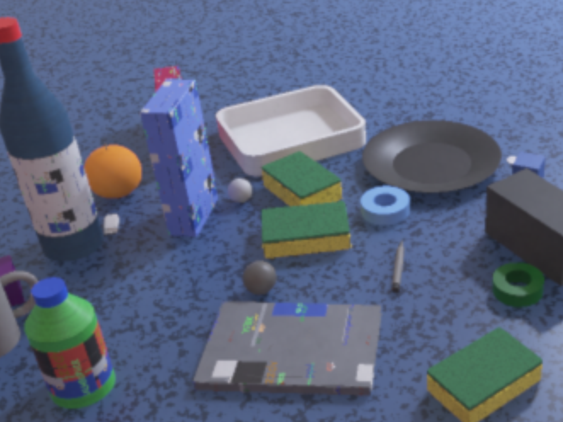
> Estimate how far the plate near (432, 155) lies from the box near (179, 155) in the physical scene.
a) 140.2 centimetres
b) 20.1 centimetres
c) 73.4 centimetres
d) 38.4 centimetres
d) 38.4 centimetres
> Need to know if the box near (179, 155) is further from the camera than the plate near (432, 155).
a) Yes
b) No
b) No
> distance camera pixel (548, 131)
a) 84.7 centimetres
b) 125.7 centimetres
b) 125.7 centimetres
